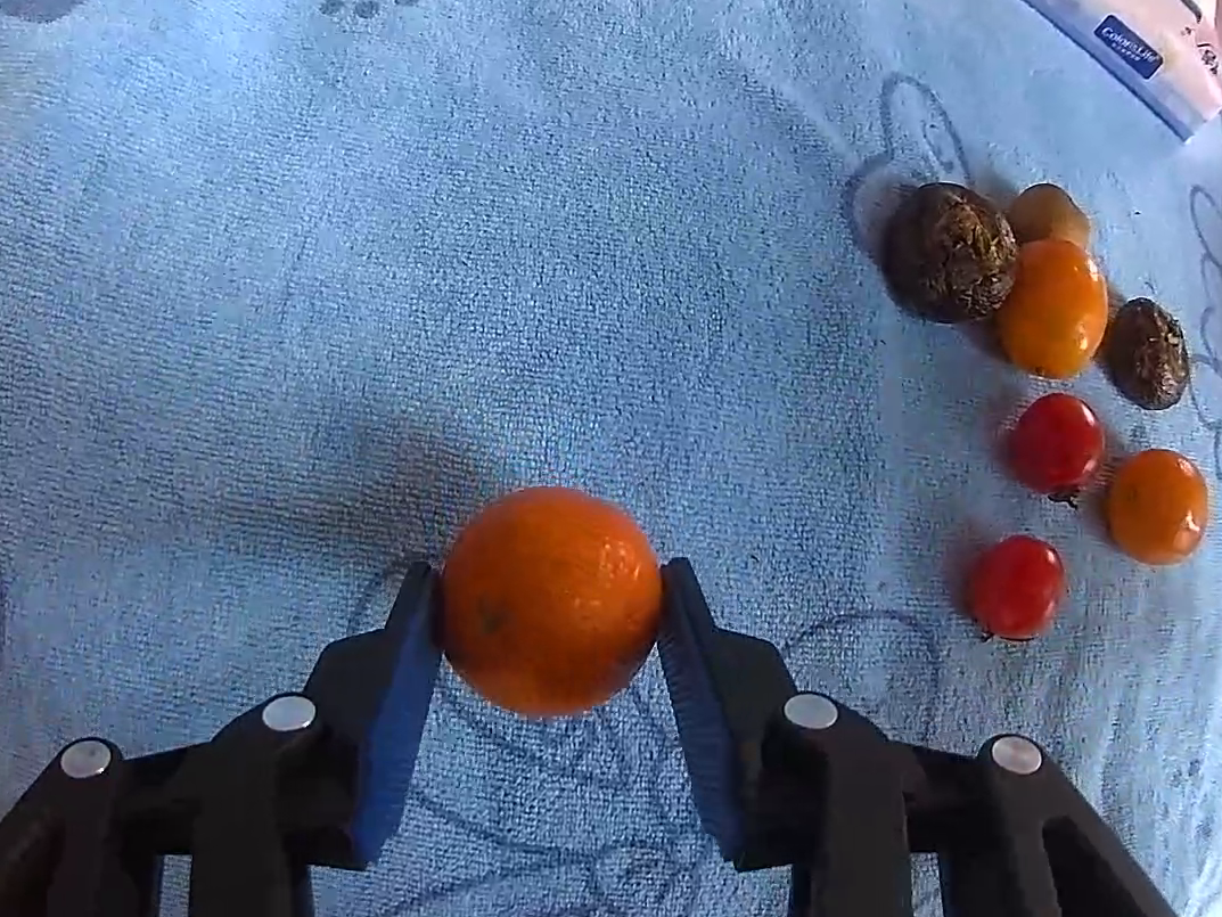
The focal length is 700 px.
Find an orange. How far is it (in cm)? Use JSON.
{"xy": [549, 600], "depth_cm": 10.0}
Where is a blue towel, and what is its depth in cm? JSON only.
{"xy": [386, 162], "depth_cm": 17.0}
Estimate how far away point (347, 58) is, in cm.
17.3
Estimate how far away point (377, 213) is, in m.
0.167
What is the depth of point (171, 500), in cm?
13.7
